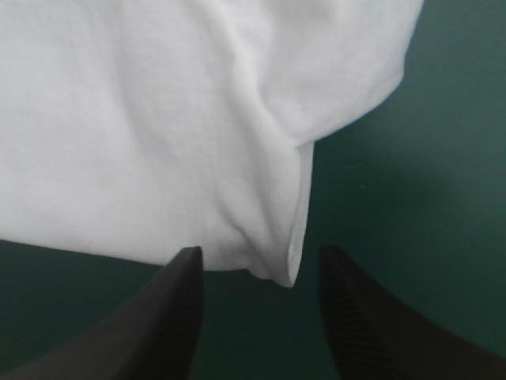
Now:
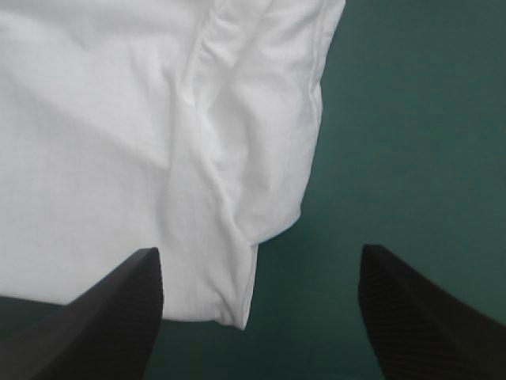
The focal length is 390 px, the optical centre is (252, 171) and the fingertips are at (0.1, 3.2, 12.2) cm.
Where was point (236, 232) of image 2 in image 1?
[266, 123]
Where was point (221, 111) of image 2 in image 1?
out of view
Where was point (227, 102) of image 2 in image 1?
out of view
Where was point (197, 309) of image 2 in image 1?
[208, 255]
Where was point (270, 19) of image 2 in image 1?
out of view
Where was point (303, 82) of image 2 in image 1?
out of view
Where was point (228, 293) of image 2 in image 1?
[259, 233]
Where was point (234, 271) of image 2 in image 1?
[266, 195]
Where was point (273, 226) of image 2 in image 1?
[344, 104]
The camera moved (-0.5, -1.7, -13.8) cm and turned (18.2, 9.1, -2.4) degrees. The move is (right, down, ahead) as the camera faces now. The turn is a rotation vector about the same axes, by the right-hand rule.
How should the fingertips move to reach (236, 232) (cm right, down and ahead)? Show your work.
Same point in image 1: (266, 123)
Lens distortion: small
Corrected for the turn = (266, 123) rotated by (-18.2, -9.1, 2.4) degrees = (202, 248)
Shift in x = 202 − 236 = -34 px
Pixels from centre = 202 − 252 = -50 px
Depth = (focal length × move right − pixels from centre × move ahead) ÷ shift = (390 × (-0.5) − (-50) × (-13.8)) ÷ (-34) = (-195 − 690) ÷ (-34) = -885 ÷ (-34) = 26.0 cm
Right of the camera = (x − centre x) × depth ÷ focal length = (236 − 252) × 26.0 ÷ 390 = -1.1 cm
Down from the camera = (y − centre y) × depth ÷ focal length = (232 − 171) × 26.0 ÷ 390 = 4.1 cm
Offset = (right, down, depth) − fingertips = (-1.1, 4.1, 26.0) − (0.1, 3.2, 12.2) = (-1.2, 0.9, 13.8) cm
Between the fingers? no
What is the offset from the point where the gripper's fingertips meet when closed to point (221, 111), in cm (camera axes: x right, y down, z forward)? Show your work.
Same point in image 1: out of view, so can't triangulate
Depth by eye ≈ 28.1 cm
Right of the camera = (x − centre x) × depth ÷ focal length = (221 − 252) × 28.1 ÷ 390 = -2.2 cm
Down from the camera = (y − centre y) × depth ÷ focal length = (111 − 171) × 28.1 ÷ 390 = -4.3 cm
Offset = (right, down, depth) − fingertips = (-2.2, -4.3, 28.1) − (0.1, 3.2, 12.2) = (-2.3, -7.5, 15.9) cm
Between the fingers? no
